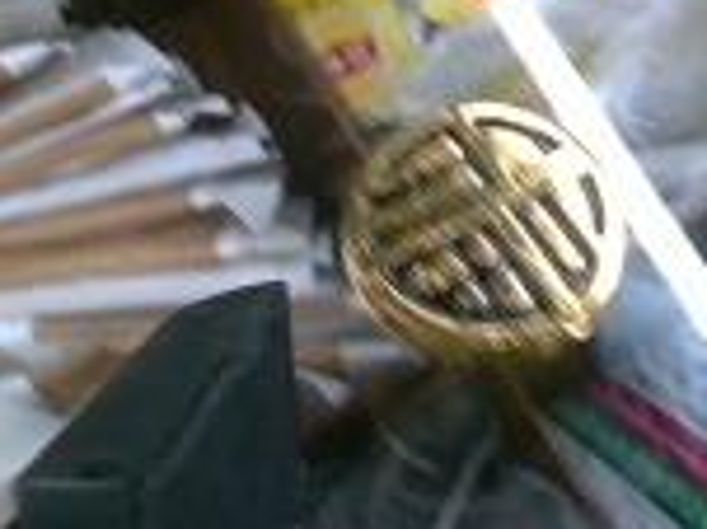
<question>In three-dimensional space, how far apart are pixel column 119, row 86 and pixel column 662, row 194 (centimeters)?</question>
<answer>9.8 cm</answer>
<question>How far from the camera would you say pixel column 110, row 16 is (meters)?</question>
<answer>0.226 m</answer>
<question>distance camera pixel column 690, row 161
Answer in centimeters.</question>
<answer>15.8 cm</answer>
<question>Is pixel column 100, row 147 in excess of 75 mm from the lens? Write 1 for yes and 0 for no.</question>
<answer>1</answer>
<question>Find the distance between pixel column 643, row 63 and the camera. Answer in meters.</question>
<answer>0.171 m</answer>
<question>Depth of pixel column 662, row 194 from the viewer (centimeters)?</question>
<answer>15.8 cm</answer>
